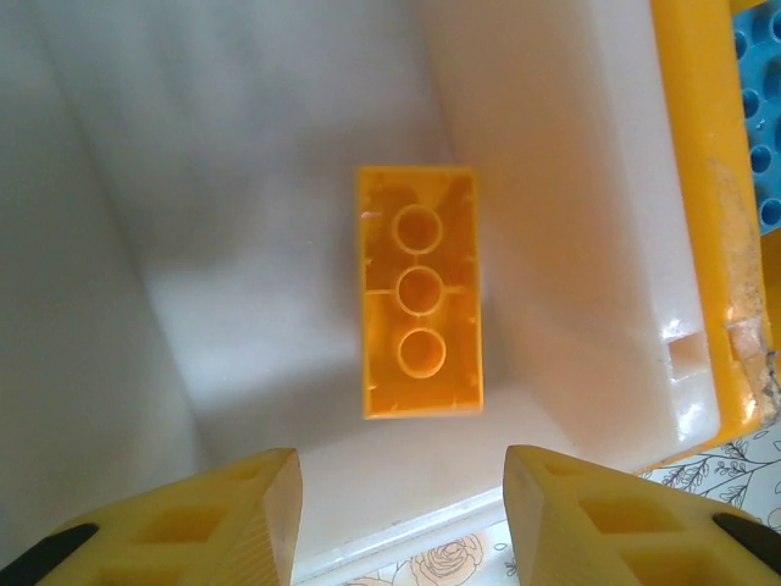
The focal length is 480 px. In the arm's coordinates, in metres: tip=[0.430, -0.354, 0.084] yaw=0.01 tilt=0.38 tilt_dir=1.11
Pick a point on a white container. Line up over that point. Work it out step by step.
White container: pixel (186, 139)
Spot straight below the gripper: (385, 422)
Gap right in the picture: about -0.050 m
Gap up in the picture: about 0.075 m
Picture right, in the arm's axes = (cos(yaw), sin(yaw)) = (cos(0.01), sin(0.01)) = (1.000, 0.010)
Picture up, in the arm's axes = (-sin(yaw), cos(yaw)) = (-0.010, 1.000)
Move = gap right * picture right + gap up * picture up = -0.050 * (1.000, 0.010) + 0.075 * (-0.010, 1.000) = (-0.051, 0.074) m
Target = tip + move = (0.430, -0.354) + (-0.051, 0.074) = (0.379, -0.280) m
Length of the move = sqrt((-0.051)^2 + 0.074^2) = 0.090 m
Lined up to begin with (within 0.02 m)? 0.090 >= 0.02, so no
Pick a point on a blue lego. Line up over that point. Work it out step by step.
Blue lego: pixel (758, 25)
Spot straight below the gripper: (385, 422)
Gap right in the picture: about 0.109 m
Gap up in the picture: about 0.103 m
Picture right, in the arm's axes = (cos(yaw), sin(yaw)) = (cos(0.01), sin(0.01)) = (1.000, 0.010)
Picture up, in the arm's axes = (-sin(yaw), cos(yaw)) = (-0.010, 1.000)
Move = gap right * picture right + gap up * picture up = 0.109 * (1.000, 0.010) + 0.103 * (-0.010, 1.000) = (0.108, 0.104) m
Target = tip + move = (0.430, -0.354) + (0.108, 0.104) = (0.538, -0.250) m
Length of the move = sqrt(0.108^2 + 0.104^2) = 0.150 m
Lined up to begin with (within 0.02 m)? 0.150 >= 0.02, so no
